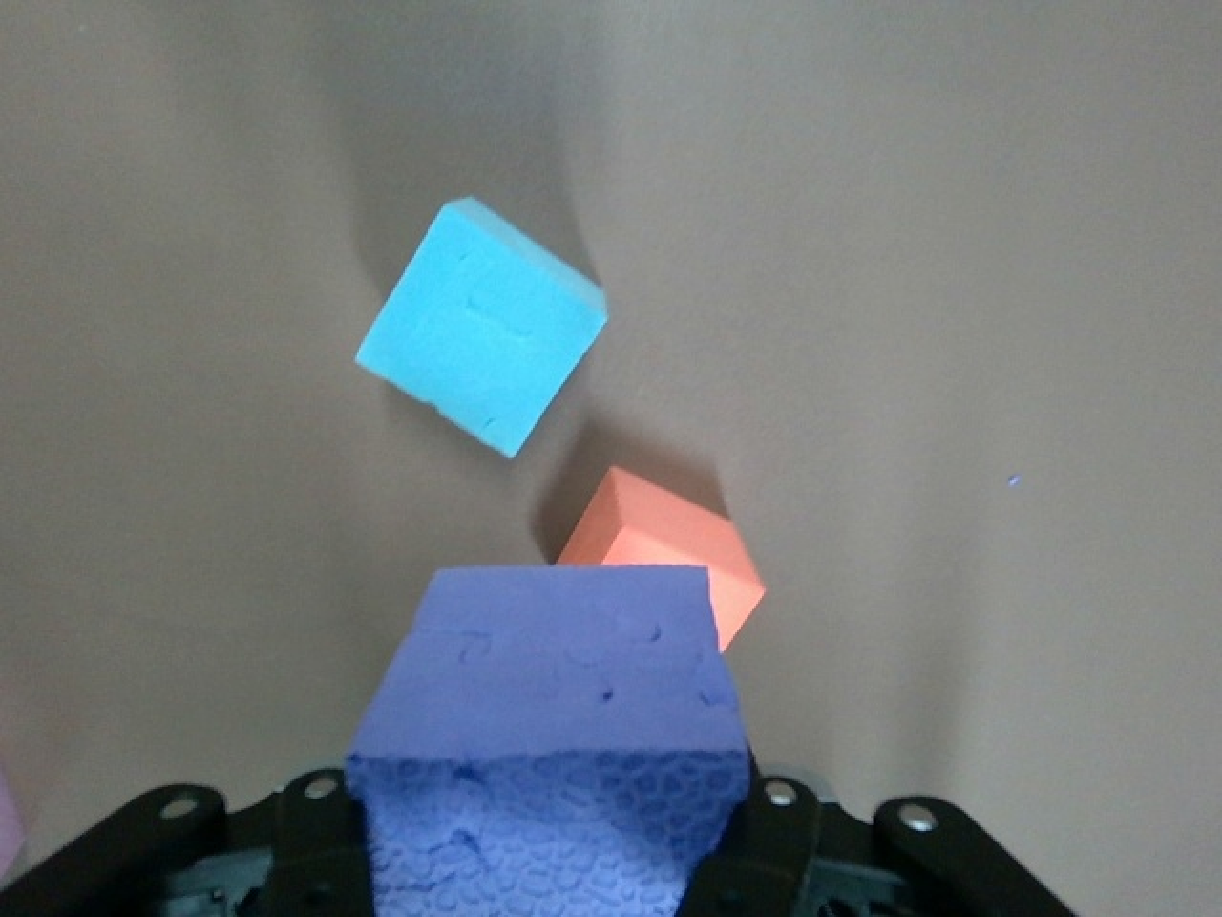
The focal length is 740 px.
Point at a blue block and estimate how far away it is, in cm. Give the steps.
Pixel: (485, 325)
Edges: (404, 274), (566, 376)
Size in the image = √((566 - 404)² + (376 - 274)²) = 191 px
Real size ≈ 5.9 cm
Depth = focal length × real size / size in the image = 740 × 5.9 / 191 = 22.9 cm
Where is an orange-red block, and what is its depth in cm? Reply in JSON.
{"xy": [634, 524], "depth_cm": 27.4}
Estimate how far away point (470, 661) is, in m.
0.133
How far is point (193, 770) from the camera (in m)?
0.367
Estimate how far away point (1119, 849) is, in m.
0.427
